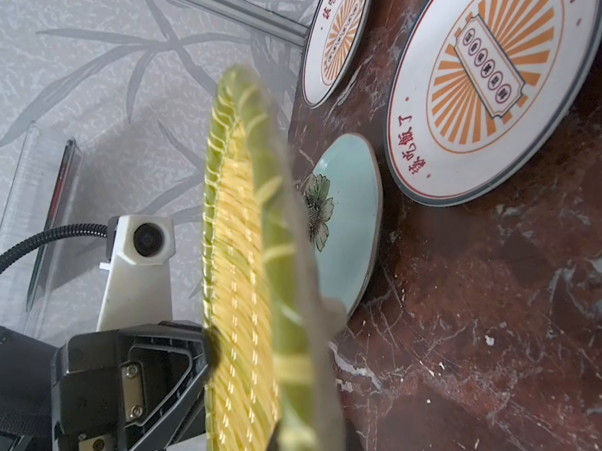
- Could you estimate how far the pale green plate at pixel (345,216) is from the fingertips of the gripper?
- 31.2 cm.
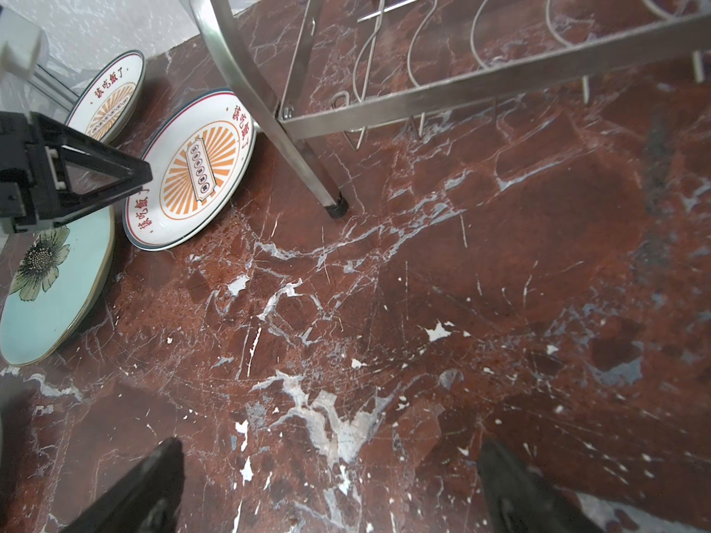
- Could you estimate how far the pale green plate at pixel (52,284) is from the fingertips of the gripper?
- 44.0 cm.
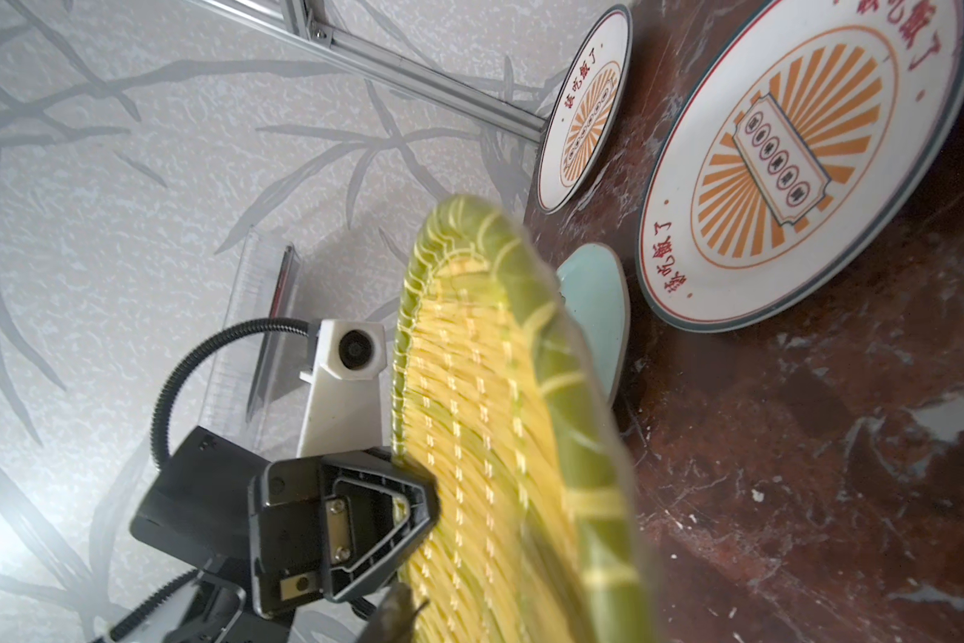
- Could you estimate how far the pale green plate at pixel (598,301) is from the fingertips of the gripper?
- 29.7 cm.
